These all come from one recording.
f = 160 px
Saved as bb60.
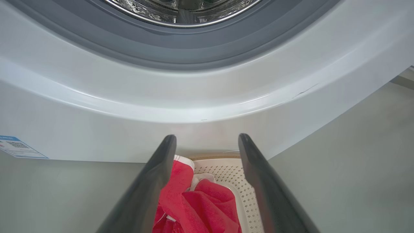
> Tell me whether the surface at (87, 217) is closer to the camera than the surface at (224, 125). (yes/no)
no
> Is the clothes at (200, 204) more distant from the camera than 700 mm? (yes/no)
no
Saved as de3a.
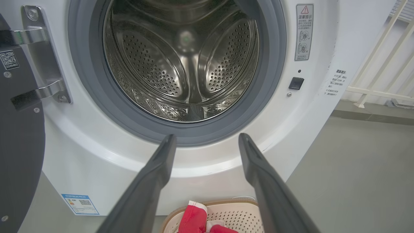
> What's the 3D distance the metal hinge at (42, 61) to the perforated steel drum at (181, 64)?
around 447 mm
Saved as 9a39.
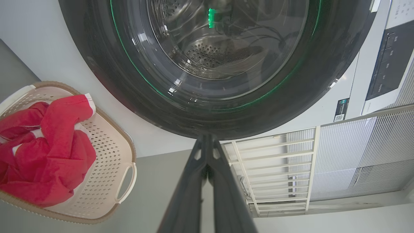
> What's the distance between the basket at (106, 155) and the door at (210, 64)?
around 425 mm
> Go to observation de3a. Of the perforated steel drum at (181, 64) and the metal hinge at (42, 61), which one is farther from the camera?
the perforated steel drum
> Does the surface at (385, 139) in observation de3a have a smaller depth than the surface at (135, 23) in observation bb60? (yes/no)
no
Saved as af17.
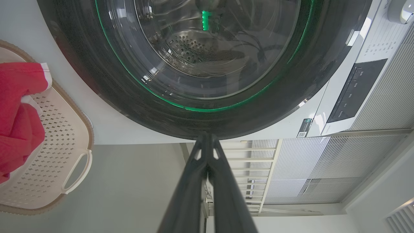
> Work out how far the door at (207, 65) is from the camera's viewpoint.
around 347 mm
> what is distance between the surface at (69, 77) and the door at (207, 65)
around 319 mm
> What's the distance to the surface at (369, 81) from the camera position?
around 341 mm
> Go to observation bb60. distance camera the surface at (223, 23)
around 197 mm
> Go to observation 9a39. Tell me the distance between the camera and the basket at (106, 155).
around 492 mm
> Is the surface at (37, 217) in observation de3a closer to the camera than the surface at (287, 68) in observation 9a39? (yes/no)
no
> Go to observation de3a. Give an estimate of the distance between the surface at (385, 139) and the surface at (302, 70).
around 1584 mm
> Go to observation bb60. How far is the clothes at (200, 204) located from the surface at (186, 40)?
around 278 mm
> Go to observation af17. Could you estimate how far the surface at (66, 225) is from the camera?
around 475 mm
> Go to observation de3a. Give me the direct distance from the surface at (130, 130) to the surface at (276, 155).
around 338 mm
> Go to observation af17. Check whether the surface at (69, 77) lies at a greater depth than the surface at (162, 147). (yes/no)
no
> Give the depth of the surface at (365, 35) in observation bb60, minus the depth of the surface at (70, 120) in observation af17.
-237 mm
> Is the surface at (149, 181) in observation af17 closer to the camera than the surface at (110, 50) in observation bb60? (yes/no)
no
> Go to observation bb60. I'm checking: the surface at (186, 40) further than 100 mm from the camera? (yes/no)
yes
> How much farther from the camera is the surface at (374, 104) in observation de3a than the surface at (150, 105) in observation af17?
1135 mm
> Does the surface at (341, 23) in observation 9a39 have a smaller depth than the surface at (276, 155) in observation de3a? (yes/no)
yes
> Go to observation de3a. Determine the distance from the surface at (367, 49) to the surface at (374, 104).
around 1841 mm
